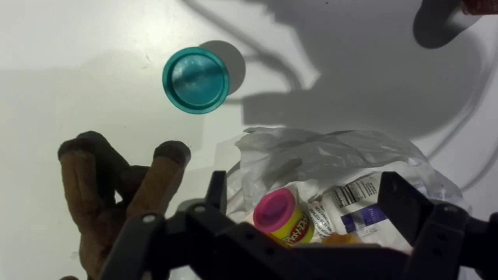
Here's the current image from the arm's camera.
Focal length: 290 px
Question: Please provide the camera-relative position of the purple label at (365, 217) as an (x, y, z) triple in metres, using the convention x right, y up, z backward.
Answer: (0.115, -0.075, -0.284)

Question: Relative to the camera, where is the teal lid? Axes are x right, y up, z backward; units are metres.
Answer: (-0.042, 0.048, -0.221)

